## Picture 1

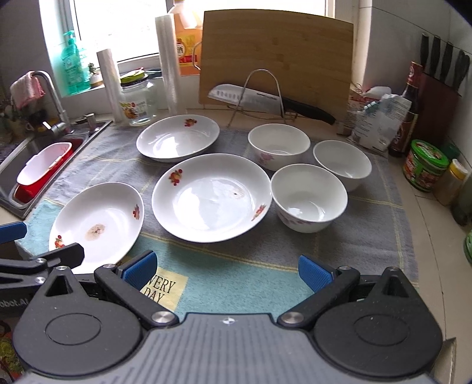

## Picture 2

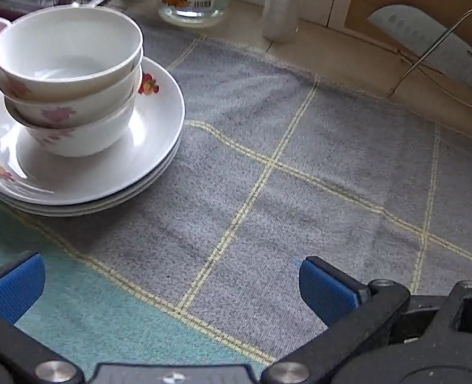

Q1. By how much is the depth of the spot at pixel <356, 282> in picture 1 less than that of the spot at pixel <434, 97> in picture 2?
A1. 36.5 cm

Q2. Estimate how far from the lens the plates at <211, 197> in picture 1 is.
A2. 35.0 cm

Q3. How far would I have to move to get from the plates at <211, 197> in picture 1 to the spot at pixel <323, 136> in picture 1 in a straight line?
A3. 32.3 cm

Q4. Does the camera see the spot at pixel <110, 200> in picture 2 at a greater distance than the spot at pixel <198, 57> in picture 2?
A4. no

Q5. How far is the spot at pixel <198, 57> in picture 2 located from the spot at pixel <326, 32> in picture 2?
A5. 19.8 cm

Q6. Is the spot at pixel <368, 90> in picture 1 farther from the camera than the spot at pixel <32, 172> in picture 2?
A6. yes

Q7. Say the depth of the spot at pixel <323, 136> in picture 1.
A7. 47.9 cm

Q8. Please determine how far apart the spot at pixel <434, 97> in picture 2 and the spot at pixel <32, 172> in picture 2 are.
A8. 45.3 cm

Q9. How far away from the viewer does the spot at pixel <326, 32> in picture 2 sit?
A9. 50.2 cm

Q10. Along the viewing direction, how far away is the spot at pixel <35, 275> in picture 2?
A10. 11.4 cm

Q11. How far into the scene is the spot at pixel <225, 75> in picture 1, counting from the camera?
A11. 44.8 cm

